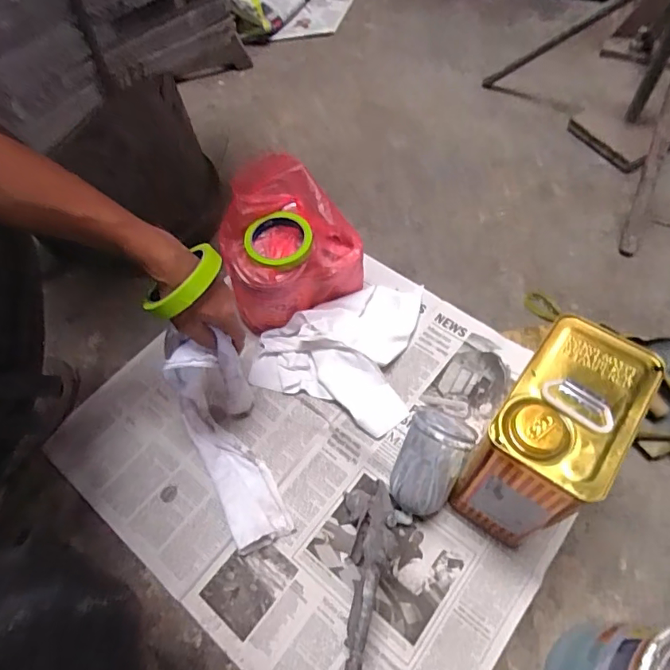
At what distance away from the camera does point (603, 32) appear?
3.716 feet

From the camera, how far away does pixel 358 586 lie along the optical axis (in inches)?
20.95

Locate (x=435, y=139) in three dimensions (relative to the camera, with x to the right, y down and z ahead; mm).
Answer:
(220, -427, 1051)

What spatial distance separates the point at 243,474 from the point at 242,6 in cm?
123.4

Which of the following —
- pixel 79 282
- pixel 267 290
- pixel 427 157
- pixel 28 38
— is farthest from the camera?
pixel 427 157

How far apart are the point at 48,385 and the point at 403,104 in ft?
3.27

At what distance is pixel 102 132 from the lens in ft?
2.30

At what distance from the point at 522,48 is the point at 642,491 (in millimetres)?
1081

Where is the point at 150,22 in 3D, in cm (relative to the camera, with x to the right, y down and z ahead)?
(-22.2, -37.7, 57.7)

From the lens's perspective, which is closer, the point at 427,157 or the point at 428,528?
the point at 428,528

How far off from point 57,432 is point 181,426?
0.18 meters

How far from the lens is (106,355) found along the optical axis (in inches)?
30.49

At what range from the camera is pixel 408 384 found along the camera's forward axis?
2.396ft

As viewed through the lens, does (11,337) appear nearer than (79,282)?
Yes

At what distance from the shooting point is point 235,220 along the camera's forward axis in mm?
708

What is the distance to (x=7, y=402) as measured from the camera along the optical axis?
0.44 meters

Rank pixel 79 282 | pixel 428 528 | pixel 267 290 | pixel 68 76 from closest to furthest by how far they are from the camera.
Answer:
pixel 68 76
pixel 428 528
pixel 267 290
pixel 79 282

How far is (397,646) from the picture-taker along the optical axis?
0.55 metres

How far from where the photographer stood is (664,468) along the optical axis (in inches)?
25.69

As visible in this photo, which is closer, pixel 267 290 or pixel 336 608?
pixel 336 608

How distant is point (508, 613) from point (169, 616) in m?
0.40

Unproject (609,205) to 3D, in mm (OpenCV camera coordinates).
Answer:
(518, -245, 912)

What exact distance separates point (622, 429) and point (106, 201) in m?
0.51
